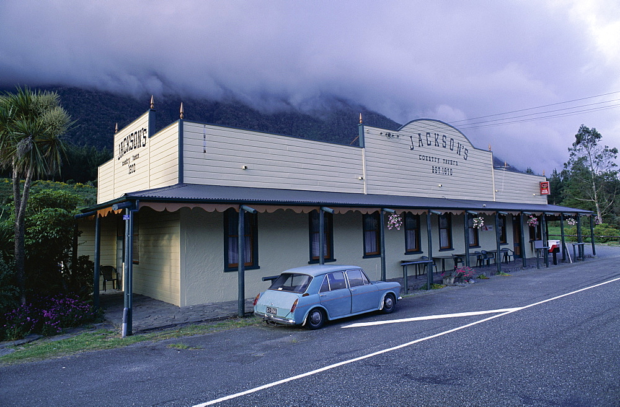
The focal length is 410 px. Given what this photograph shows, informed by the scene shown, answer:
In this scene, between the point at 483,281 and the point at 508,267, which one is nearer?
the point at 483,281

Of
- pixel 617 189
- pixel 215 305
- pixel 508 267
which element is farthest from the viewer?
pixel 617 189

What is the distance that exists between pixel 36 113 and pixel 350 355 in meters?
9.45

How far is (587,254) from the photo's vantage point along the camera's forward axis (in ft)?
84.2

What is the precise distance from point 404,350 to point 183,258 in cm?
670

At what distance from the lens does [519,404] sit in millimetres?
4355

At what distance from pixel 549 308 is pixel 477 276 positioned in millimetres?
6501

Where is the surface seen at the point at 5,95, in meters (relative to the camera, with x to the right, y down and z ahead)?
(-7.77, -2.77, 10.38)

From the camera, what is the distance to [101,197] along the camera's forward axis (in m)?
18.1

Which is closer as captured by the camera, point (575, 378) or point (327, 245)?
point (575, 378)

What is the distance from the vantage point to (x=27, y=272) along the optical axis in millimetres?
10547

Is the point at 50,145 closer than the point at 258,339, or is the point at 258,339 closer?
the point at 258,339

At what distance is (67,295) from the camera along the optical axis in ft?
35.0

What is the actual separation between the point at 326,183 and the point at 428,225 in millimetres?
4180

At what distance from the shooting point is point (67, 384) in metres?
5.50

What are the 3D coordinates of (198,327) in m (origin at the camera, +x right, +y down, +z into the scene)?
(-2.43, 2.69, 8.85)

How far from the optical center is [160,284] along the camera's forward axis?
12148mm

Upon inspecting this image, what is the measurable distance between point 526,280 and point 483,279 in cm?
148

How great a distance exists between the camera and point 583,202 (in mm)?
64188

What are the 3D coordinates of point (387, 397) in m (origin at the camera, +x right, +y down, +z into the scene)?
(0.88, 2.21, 4.63)

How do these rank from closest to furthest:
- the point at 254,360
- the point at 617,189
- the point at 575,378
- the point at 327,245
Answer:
1. the point at 575,378
2. the point at 254,360
3. the point at 327,245
4. the point at 617,189

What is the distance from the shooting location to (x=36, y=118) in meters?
9.99

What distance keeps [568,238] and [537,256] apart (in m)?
26.4
